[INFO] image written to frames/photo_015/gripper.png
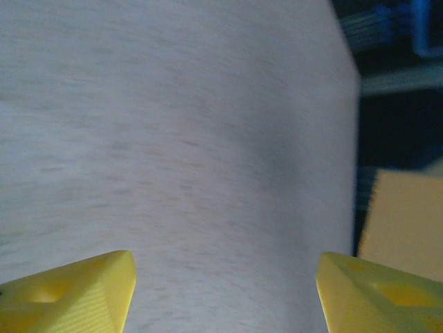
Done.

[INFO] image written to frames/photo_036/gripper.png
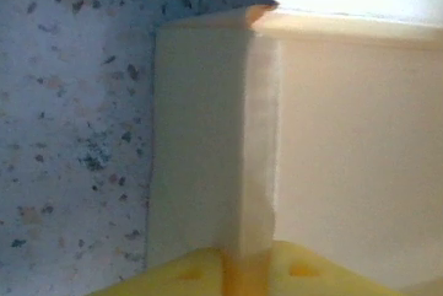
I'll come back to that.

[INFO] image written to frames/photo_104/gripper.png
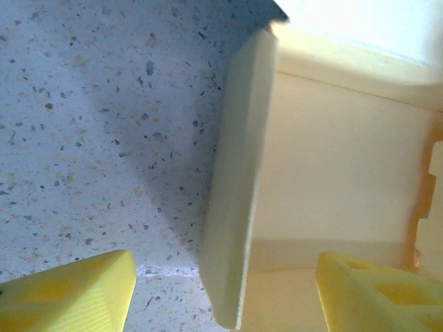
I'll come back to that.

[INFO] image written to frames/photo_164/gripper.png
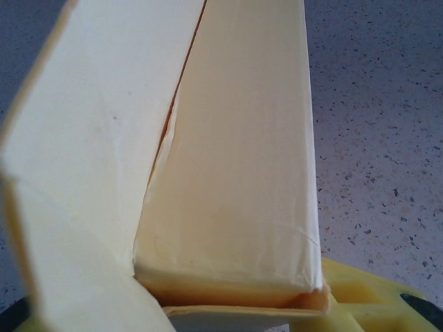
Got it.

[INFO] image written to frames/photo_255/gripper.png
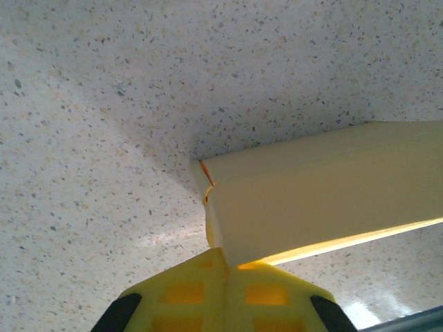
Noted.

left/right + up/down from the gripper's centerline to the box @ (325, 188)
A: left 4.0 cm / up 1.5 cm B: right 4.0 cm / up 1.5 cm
B: right 4.0 cm / up 1.5 cm
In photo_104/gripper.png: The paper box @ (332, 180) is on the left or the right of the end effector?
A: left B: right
B: right
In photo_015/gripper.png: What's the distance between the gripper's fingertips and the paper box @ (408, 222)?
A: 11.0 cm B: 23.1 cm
B: 23.1 cm
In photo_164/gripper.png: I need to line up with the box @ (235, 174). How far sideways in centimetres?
right 0.3 cm
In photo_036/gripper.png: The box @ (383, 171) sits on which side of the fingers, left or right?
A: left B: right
B: right
